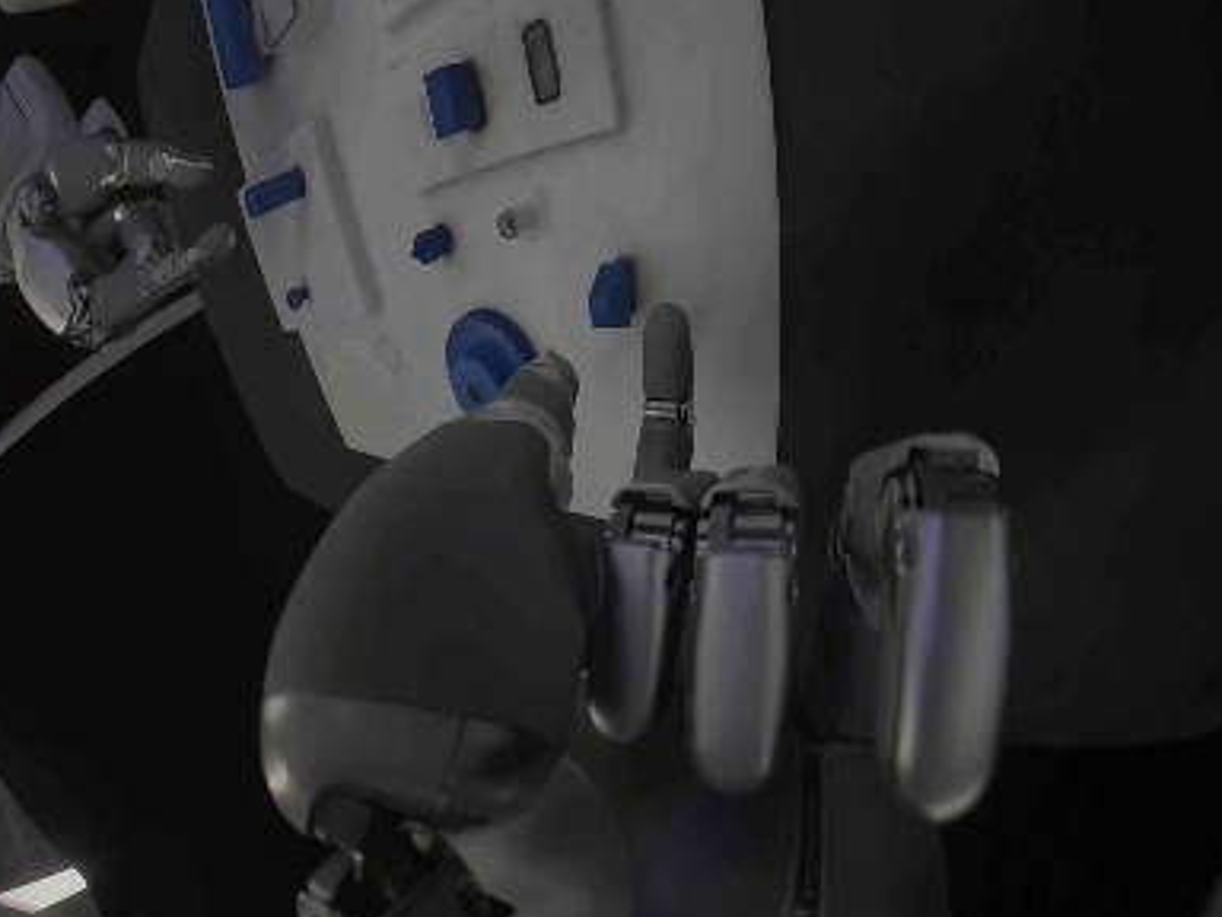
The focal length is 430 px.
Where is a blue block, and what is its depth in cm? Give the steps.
Pixel: (456, 93)
Opposite edges: (449, 65), (462, 131)
Apparent size = √((462 − 449)² + (131 − 65)²) = 67 px
Actual size ≈ 2.2 cm
Distance from the camera = focal length × actual size / apparent size = 430 × 2.2 / 67 = 14.1 cm
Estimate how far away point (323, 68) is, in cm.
19.1
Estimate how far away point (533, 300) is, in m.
0.20
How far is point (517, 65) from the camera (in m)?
0.14
